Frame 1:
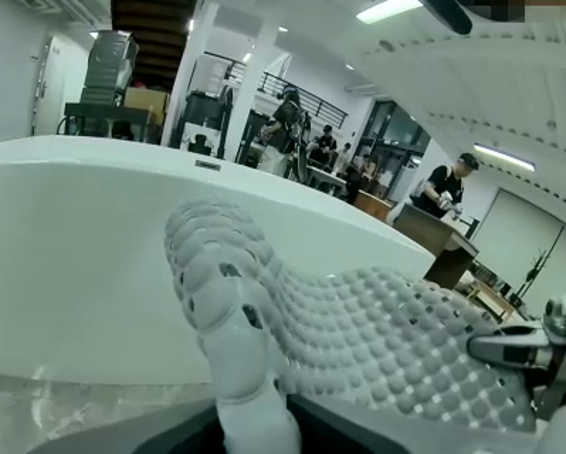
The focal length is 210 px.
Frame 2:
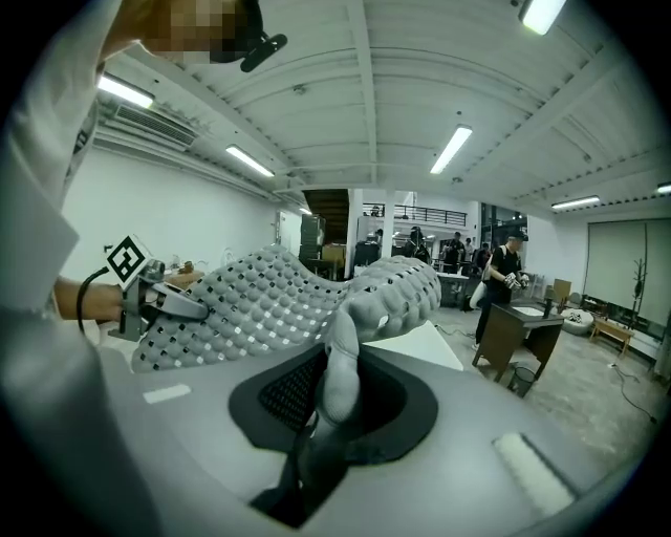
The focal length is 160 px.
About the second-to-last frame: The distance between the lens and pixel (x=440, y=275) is 181 cm.
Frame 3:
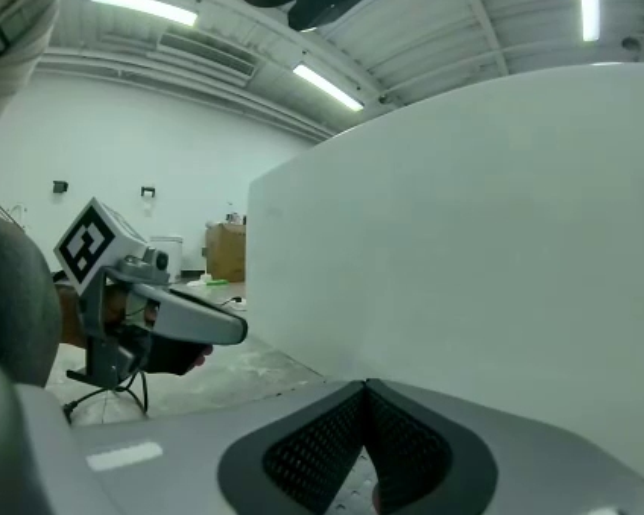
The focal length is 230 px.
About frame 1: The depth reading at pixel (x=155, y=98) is 243 cm.
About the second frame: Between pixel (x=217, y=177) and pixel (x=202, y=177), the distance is 34 cm.
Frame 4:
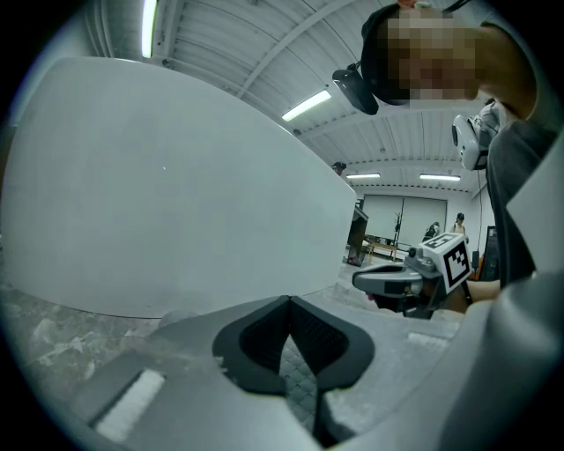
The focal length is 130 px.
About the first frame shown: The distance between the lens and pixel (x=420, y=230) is 149 cm.
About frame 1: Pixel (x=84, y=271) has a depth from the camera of 26 cm.
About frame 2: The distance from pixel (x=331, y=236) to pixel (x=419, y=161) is 350 cm.
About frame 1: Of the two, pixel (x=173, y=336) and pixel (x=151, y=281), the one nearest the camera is pixel (x=151, y=281).
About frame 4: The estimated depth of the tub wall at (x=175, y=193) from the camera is 21 cm.
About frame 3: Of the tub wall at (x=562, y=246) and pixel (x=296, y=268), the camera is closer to the tub wall at (x=562, y=246).
